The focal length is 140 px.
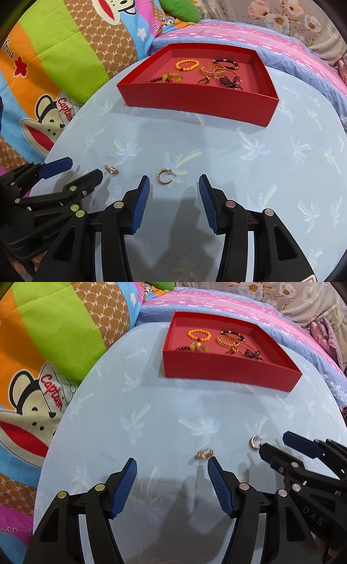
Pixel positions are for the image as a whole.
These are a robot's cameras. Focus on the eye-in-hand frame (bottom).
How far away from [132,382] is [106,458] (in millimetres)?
117

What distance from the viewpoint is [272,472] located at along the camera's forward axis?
13.0 cm

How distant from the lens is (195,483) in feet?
0.427

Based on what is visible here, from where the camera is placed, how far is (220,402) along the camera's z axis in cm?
18.1

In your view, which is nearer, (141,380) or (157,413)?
(157,413)

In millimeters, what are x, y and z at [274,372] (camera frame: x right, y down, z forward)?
(156, -78, 165)

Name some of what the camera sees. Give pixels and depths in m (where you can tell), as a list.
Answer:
- open hoop earring (254, 441)
- round table (148, 415): 0.171 m
- small ring (204, 454)
- bright cartoon-monkey quilt (45, 342)
- red tray (217, 367): 0.180 m

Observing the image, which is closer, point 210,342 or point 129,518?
point 129,518

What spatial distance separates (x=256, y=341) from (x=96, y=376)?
402 millimetres

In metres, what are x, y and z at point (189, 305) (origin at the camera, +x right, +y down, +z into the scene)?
(0.061, -0.430, 0.376)

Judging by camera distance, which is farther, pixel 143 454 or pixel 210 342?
pixel 210 342

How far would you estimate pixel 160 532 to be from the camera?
104 millimetres

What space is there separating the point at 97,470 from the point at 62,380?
8.09 inches

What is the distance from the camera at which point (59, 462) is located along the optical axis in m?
0.134

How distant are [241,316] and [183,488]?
53.5cm

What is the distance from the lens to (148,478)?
0.435 ft

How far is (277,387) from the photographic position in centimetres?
19.0

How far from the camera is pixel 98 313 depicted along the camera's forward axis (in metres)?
0.206
